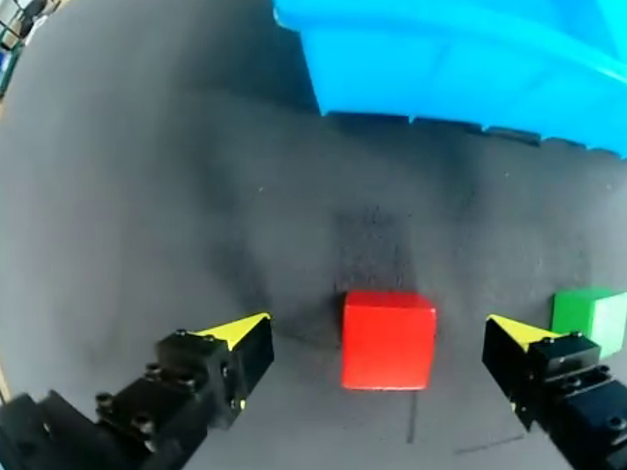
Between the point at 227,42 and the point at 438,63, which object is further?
the point at 227,42

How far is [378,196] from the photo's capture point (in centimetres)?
11.5

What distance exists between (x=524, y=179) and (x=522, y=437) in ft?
0.462

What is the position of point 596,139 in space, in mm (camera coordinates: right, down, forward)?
(135, -45, 87)

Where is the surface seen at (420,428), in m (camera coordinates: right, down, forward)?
(0.044, 0.093, 0.110)

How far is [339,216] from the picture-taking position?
4.63 inches

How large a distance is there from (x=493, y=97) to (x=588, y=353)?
0.290 ft

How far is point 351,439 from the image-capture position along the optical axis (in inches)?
4.48

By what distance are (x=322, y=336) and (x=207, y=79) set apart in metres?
0.134

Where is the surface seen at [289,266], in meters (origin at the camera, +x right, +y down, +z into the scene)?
(-0.010, 0.013, 0.120)

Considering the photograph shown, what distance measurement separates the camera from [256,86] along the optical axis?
0.411 feet

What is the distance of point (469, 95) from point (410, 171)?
0.131 feet

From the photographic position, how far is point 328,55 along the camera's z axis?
0.240 feet

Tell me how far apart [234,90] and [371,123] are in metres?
0.068

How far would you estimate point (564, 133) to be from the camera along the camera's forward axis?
0.094 m

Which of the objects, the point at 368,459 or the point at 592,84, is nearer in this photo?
the point at 592,84

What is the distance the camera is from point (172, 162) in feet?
0.425

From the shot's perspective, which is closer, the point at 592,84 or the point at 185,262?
the point at 592,84

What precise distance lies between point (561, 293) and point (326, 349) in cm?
11.3

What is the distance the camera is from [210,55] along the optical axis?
0.130m

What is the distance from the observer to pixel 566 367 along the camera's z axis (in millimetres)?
46
